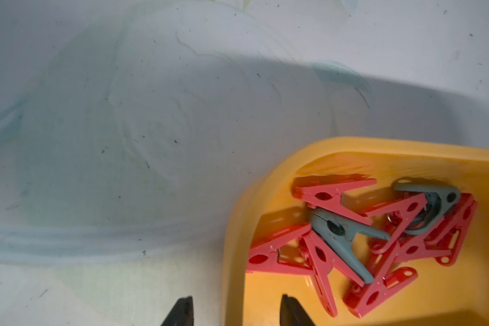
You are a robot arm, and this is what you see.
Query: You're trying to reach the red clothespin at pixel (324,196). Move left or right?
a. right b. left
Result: a. right
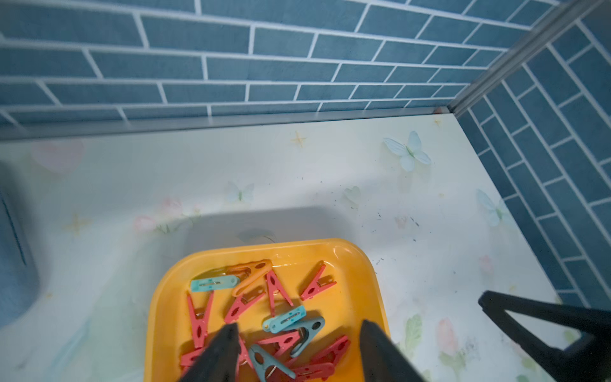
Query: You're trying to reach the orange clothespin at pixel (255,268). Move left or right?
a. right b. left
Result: b. left
